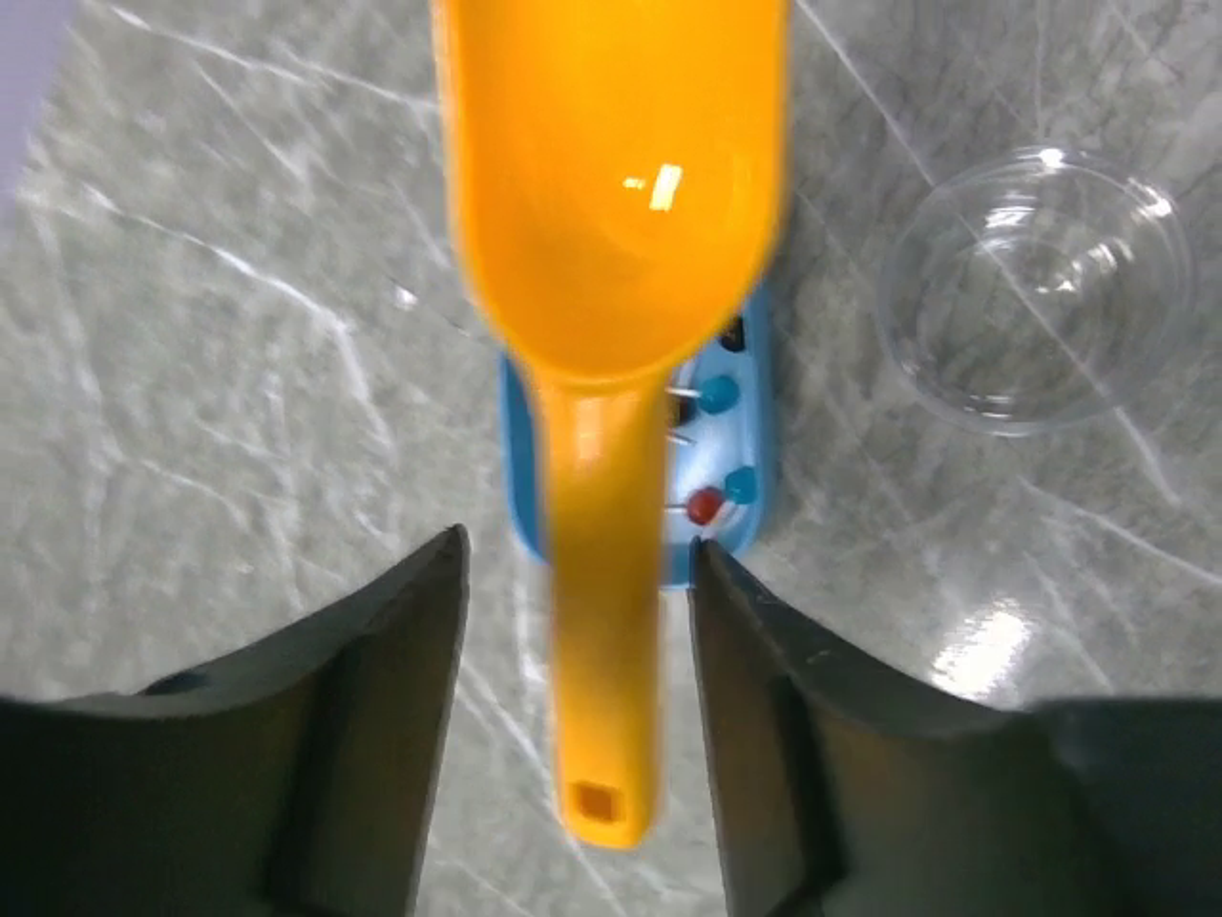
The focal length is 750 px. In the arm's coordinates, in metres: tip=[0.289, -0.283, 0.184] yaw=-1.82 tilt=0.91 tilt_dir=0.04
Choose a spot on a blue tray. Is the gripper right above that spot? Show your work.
Blue tray: pixel (736, 438)
Going straight down, the gripper lands at: (578, 552)
Gap right in the image ≈ -0.001 m
Gap up in the image ≈ 0.024 m
Image right, in the arm's axes = (cos(yaw), sin(yaw)) = (cos(-1.82), sin(-1.82)) = (-0.247, -0.969)
Image up, in the arm's axes = (-sin(yaw), cos(yaw)) = (0.969, -0.247)
Move = gap right × image right + gap up × image up = -0.001 × (-0.247, -0.969) + 0.024 × (0.969, -0.247) = (0.024, -0.005) m
Goal = tip + move = (0.289, -0.283) + (0.024, -0.005) = (0.313, -0.288) m
Distance to move = √(0.024² + (-0.005)²) = 0.025 m
Lined up (within 0.02 m)? 0.025 ≥ 0.02, so no
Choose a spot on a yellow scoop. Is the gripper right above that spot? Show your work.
Yellow scoop: pixel (617, 125)
Going straight down, the gripper lands at: (578, 552)
Gap right in the image ≈ 0.010 m
Gap up in the image ≈ 0.079 m
Image right, in the arm's axes = (cos(yaw), sin(yaw)) = (cos(-1.82), sin(-1.82)) = (-0.247, -0.969)
Image up, in the arm's axes = (-sin(yaw), cos(yaw)) = (0.969, -0.247)
Move = gap right × image right + gap up × image up = 0.010 × (-0.247, -0.969) + 0.079 × (0.969, -0.247) = (0.074, -0.029) m
Goal = tip + move = (0.289, -0.283) + (0.074, -0.029) = (0.363, -0.312) m
Distance to move = √(0.074² + (-0.029)²) = 0.079 m
Lined up (within 0.02 m)? 0.079 ≥ 0.02, so no
